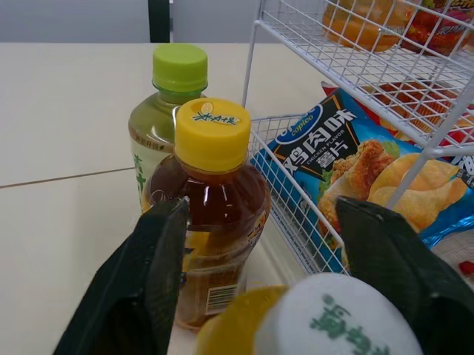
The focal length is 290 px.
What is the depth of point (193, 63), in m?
0.146
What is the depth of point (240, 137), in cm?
10.9
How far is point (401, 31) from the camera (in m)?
0.215
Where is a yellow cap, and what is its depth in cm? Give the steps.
Pixel: (212, 126)
Edge pixels: (176, 131), (248, 138)
Apparent size = sqrt((248 - 176)^2 + (138 - 131)^2) = 72 px
True size: about 2.8 cm
Depth = focal length * true size / apparent size = 290 * 2.8 / 72 = 11.3 cm
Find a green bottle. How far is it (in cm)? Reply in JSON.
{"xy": [180, 63], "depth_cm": 14.5}
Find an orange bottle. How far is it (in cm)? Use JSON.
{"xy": [208, 170], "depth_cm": 11.4}
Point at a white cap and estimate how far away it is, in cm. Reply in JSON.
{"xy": [335, 314], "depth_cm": 5.9}
